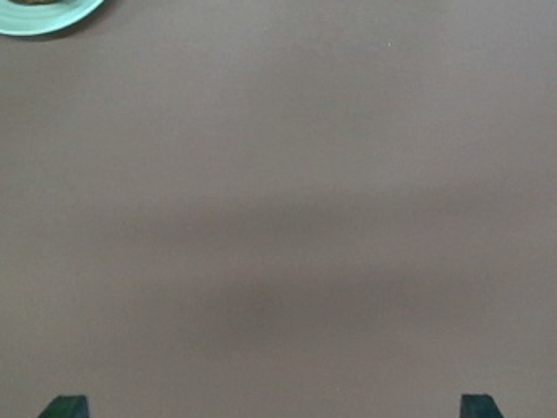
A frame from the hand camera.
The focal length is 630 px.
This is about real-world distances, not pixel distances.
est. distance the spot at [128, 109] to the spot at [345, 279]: 25 cm
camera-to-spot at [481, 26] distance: 52 cm
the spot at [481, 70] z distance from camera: 53 cm
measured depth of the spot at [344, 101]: 54 cm
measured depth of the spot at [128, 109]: 55 cm
